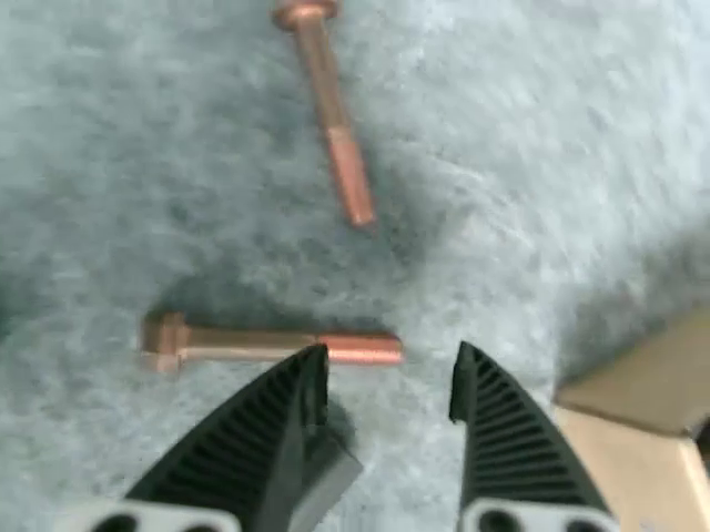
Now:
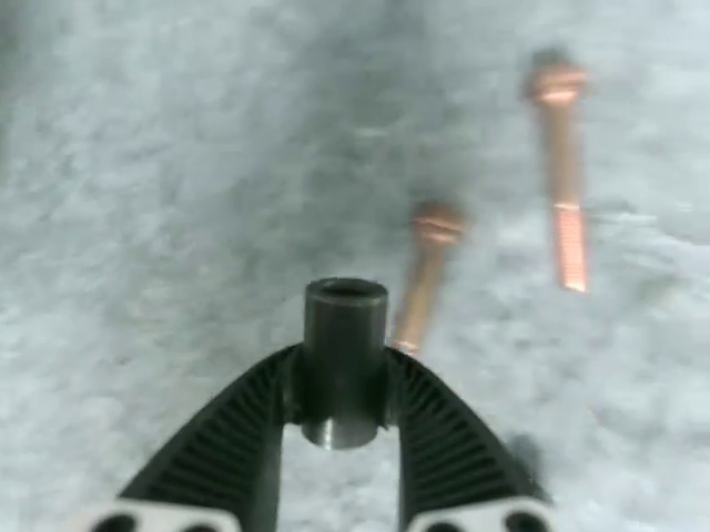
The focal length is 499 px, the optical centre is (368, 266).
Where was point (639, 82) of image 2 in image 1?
[400, 5]
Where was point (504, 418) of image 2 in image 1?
hidden
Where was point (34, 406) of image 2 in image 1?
out of view
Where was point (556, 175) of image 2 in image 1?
[325, 105]
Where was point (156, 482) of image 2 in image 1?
on the gripper
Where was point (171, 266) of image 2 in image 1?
out of view
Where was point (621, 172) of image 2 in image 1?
[396, 99]
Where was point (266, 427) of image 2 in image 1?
on the gripper
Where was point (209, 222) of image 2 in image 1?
out of view
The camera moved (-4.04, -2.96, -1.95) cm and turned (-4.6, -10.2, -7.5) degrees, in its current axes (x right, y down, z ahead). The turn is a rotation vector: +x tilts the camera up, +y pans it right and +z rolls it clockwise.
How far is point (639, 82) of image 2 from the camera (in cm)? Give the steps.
Same point in image 1: (400, 5)
Lens distortion: small
Corrected for the turn = (400, 5) rotated by (4.6, 10.2, 7.5) degrees = (535, -46)
Disparity in y = -46 - 82 = -128 px
Pixels from centre = -46 - 266 = -312 px
Depth = (focal length * move down - pixels from centre * move ahead) / disparity = (499 * (-2.96) - (-312) * (-1.95)) / (-128) = (-1477.04 - 608.4) / (-128) = -2085.44 / (-128) = 16.3 cm
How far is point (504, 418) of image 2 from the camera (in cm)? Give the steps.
Same point in image 1: hidden, so can't triangulate
Depth: about 16.5 cm
